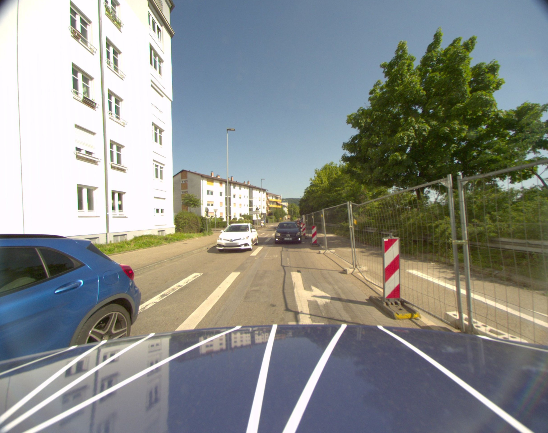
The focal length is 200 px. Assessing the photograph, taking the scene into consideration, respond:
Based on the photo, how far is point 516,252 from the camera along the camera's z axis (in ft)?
17.5

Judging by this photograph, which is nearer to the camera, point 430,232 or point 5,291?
point 5,291

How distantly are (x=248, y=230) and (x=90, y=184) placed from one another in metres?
8.21

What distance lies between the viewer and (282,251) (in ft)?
35.2

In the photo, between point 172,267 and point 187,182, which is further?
point 187,182

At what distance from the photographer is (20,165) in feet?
25.1

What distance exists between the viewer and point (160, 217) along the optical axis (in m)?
16.4

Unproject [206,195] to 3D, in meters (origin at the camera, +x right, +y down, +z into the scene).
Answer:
(-17.32, -5.27, 53.04)

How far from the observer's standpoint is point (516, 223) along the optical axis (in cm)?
594

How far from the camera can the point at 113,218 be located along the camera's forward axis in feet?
39.0

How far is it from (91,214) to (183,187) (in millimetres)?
47487

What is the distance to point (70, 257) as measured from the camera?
2217 mm

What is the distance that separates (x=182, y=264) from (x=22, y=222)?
19.4 feet

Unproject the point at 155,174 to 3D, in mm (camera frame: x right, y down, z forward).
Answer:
(-10023, -3551, 17437)

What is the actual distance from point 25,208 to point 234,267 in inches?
324

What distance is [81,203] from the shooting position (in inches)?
396

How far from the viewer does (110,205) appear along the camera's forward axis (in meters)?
11.5

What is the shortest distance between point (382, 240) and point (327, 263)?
5.56 meters

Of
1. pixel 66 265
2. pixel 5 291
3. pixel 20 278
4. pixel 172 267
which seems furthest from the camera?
pixel 172 267

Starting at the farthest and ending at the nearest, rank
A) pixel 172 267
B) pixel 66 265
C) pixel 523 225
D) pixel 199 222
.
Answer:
pixel 199 222 > pixel 172 267 > pixel 523 225 > pixel 66 265

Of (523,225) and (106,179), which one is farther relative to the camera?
(106,179)

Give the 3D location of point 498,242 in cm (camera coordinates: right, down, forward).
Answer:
(638, 74, 575)

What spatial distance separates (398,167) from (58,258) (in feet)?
37.8
